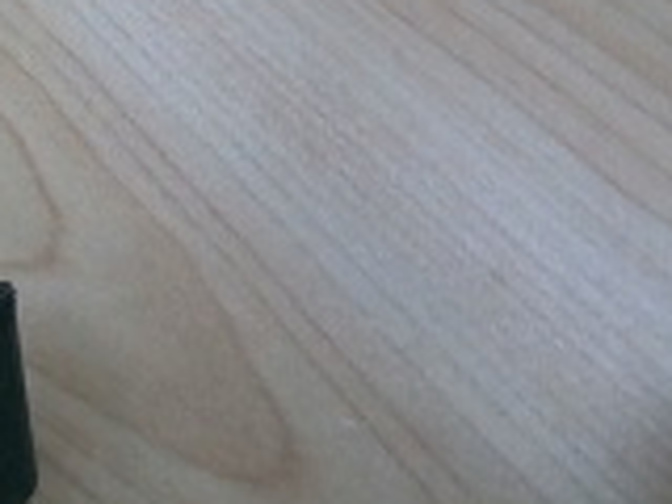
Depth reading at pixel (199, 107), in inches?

Depth: 4.5 in.

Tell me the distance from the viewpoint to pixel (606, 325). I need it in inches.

I'd say 4.4 in.

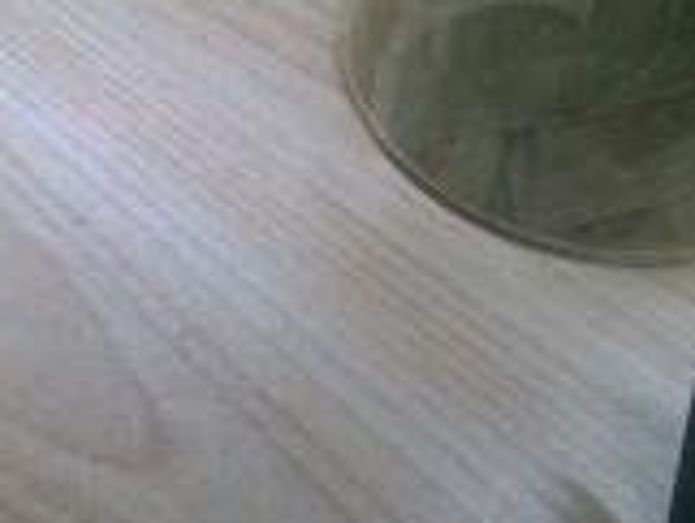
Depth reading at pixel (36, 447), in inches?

Depth: 3.8 in.

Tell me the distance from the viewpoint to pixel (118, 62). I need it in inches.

I'd say 5.0 in.

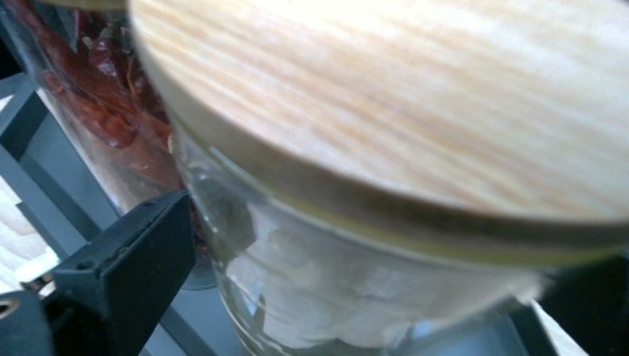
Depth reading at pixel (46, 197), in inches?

Depth: 6.8 in.

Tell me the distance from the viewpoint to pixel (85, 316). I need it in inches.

I'd say 2.2 in.

